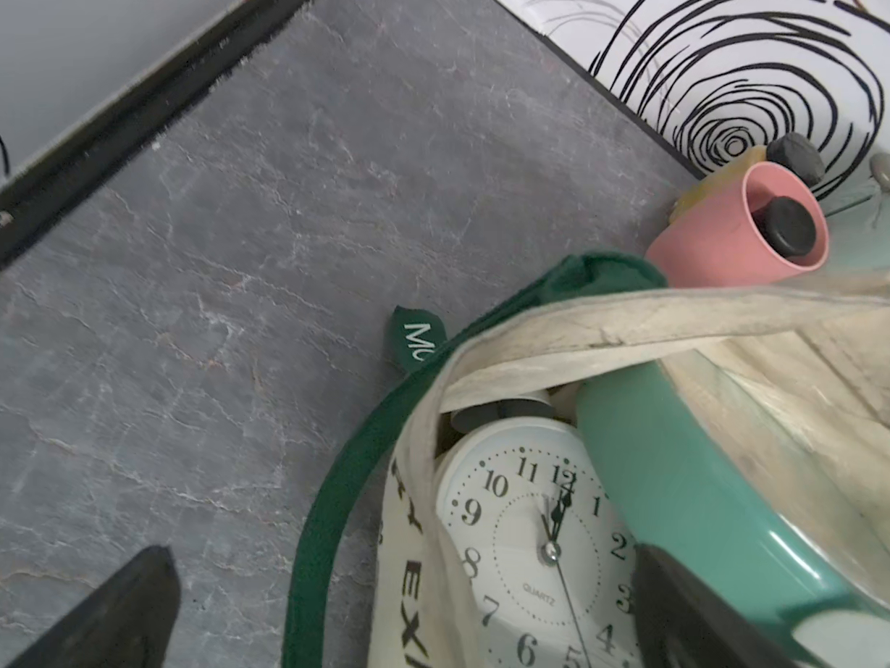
How far apart are the jaw tips and the white twin-bell clock at (540, 556), in metres?
Answer: Roughly 0.118 meters
